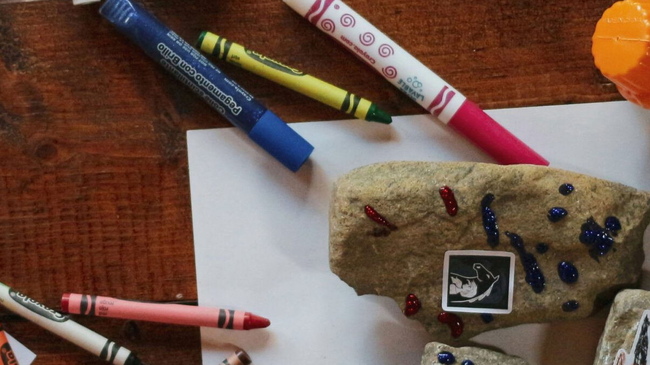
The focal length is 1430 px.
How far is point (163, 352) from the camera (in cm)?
60.7
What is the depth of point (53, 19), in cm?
60.6
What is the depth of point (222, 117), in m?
0.604
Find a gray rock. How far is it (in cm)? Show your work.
Location: (513, 231)
Edges: (330, 233), (641, 245)
Apparent size = sqrt((641 - 330)**2 + (245 - 233)**2) = 311 px
Actual size ~ 12.6 cm
Distance = focal length * actual size / apparent size = 1430 * 12.6 / 311 = 57.9 cm
